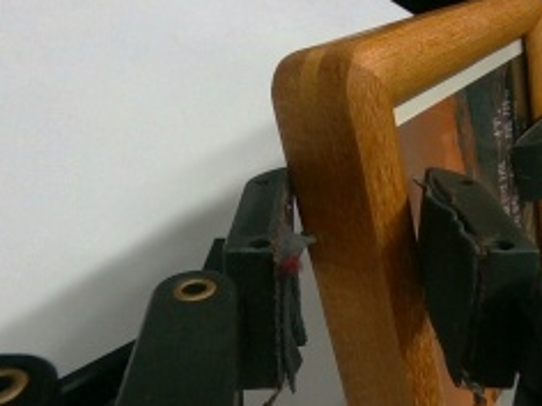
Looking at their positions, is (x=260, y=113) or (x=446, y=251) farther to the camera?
(x=260, y=113)

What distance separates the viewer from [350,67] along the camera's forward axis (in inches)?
3.24

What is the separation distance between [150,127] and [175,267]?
91 millimetres

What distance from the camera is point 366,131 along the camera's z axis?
0.085m

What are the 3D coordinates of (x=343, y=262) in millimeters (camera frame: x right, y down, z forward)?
(14, 12, 96)

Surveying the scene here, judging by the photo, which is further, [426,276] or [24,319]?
[24,319]

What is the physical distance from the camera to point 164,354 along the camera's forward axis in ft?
0.199

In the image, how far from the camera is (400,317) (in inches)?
3.67

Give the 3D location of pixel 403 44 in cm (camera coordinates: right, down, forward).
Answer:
(2.5, -3.0, 9.3)

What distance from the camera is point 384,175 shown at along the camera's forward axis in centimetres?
8.8

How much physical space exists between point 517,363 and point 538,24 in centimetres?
13.7

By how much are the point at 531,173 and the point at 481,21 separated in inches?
2.16

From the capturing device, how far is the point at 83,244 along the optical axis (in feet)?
0.690

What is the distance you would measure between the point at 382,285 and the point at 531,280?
28 millimetres

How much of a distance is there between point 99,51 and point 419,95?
0.250 meters

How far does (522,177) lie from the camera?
0.158 metres

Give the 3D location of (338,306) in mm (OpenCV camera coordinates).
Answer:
(14, 21, 101)

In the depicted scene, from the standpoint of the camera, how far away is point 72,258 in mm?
205

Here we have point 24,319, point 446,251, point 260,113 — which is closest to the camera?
point 446,251

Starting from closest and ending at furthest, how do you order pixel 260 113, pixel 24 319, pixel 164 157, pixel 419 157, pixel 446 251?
pixel 446 251
pixel 419 157
pixel 24 319
pixel 164 157
pixel 260 113

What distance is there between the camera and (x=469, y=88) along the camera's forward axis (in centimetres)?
13.1

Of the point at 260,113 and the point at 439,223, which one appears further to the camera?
the point at 260,113
